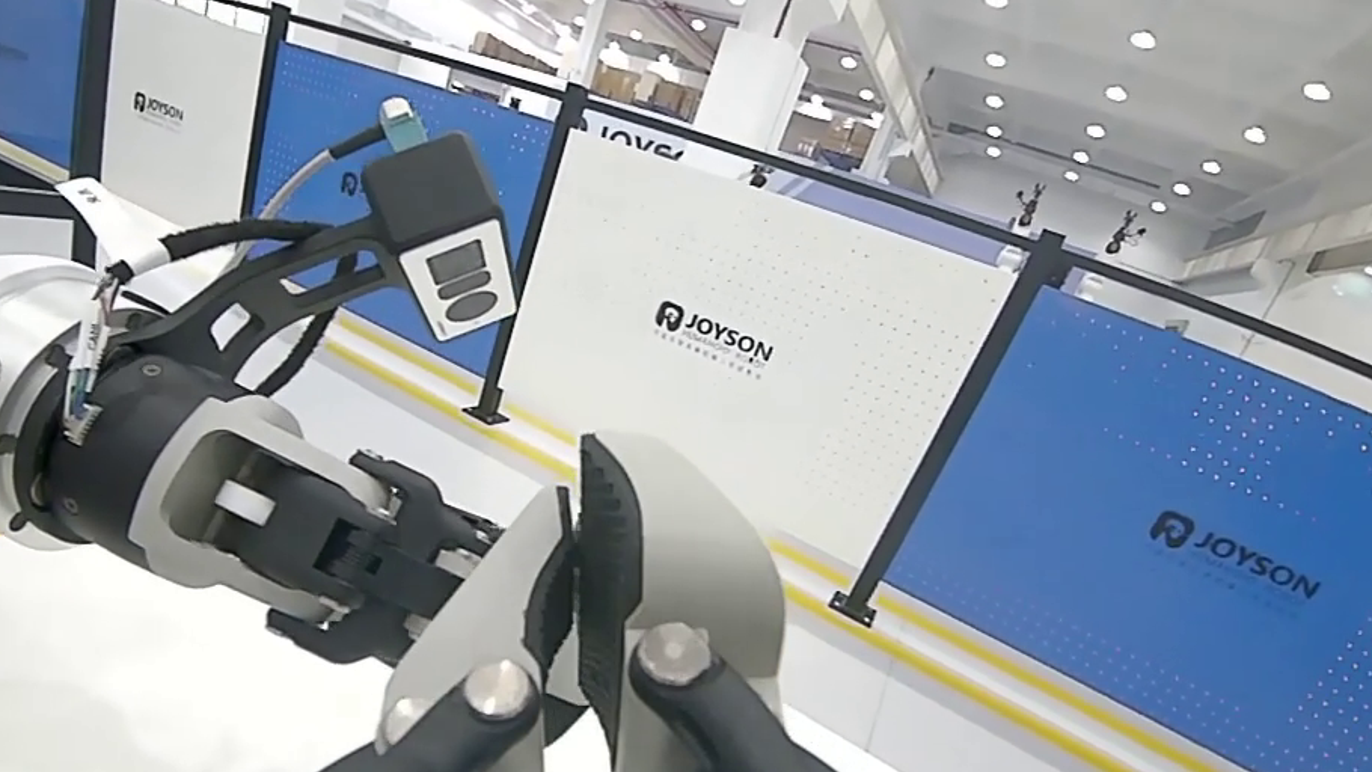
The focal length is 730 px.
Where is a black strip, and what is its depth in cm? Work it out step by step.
Pixel: (1044, 267)
Opposite edges: (847, 617), (1059, 235)
Apparent size = sqrt((1059 - 847)^2 + (617 - 235)^2) = 437 px
Physical size: about 108.7 cm
Depth = focal length * physical size / apparent size = 730 * 108.7 / 437 = 181.6 cm
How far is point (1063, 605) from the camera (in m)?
1.83
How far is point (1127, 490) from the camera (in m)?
1.72
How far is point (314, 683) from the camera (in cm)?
46.5
